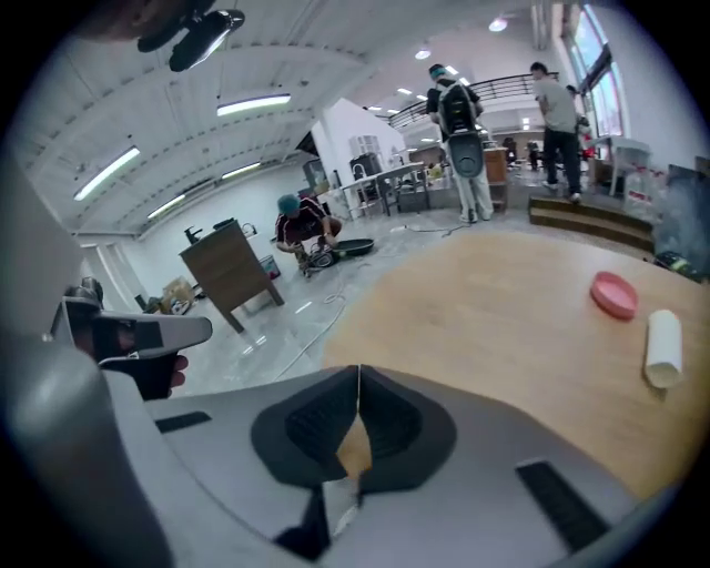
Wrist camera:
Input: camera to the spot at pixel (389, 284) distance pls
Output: 0.29 metres
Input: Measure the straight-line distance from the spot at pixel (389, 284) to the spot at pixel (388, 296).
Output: 0.03 metres
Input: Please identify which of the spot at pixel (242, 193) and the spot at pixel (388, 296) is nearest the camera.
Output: The spot at pixel (388, 296)
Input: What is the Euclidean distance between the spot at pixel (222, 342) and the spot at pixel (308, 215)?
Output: 1.48 metres
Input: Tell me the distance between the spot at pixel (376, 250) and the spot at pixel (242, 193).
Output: 5.62 metres
